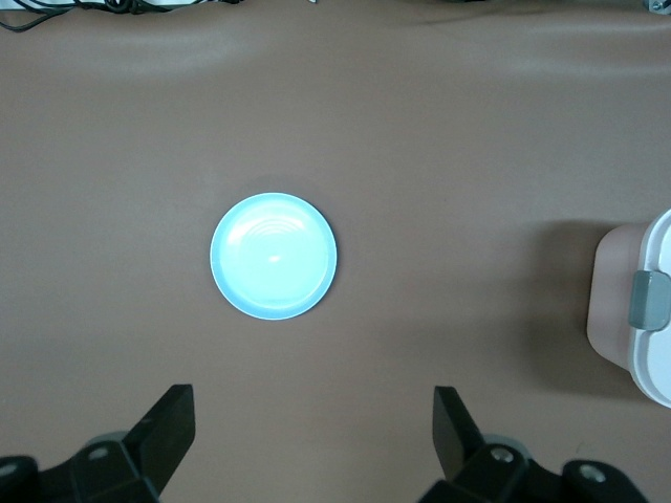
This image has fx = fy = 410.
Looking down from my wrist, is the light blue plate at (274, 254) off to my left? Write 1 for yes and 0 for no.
1
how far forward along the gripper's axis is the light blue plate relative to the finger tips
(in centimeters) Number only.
44.1
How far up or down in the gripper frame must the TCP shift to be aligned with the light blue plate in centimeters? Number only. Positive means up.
+2.6
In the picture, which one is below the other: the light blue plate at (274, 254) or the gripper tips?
the gripper tips
